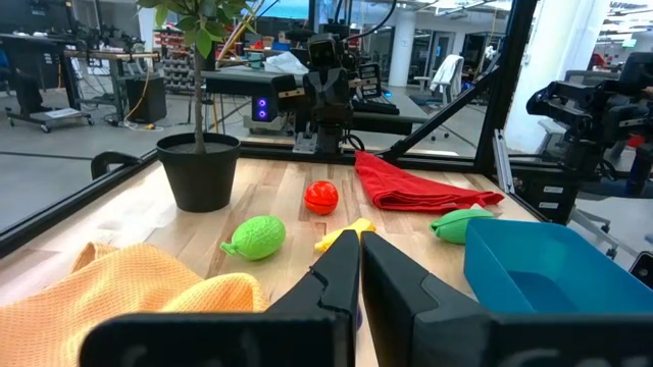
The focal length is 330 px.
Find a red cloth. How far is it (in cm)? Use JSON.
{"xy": [400, 192], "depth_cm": 57.9}
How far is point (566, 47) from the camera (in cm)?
330.8
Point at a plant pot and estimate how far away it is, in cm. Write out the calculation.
Location: (200, 172)
Opposite edges: (165, 172), (234, 172)
Apparent span = 234 - 165 = 69 px
Actual span ≈ 9.7 cm
Depth = focal length · actual span / apparent span = 330 · 9.7 / 69 = 46.4 cm
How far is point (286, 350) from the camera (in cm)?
3.6
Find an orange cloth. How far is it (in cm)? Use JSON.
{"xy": [126, 280], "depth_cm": 30.9}
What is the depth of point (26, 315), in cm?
25.1
